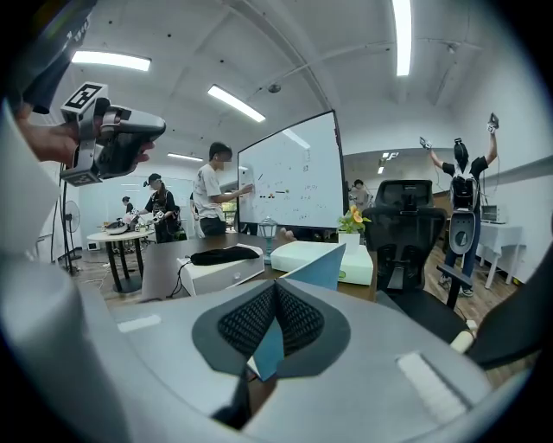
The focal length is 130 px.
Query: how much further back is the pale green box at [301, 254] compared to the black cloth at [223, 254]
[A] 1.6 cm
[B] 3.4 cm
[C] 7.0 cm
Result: C
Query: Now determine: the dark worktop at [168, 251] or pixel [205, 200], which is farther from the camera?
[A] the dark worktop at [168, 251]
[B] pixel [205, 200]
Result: B
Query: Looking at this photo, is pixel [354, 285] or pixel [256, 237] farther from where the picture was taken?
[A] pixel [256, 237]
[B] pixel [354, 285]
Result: A
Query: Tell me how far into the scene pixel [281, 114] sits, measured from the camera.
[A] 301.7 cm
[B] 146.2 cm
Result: A
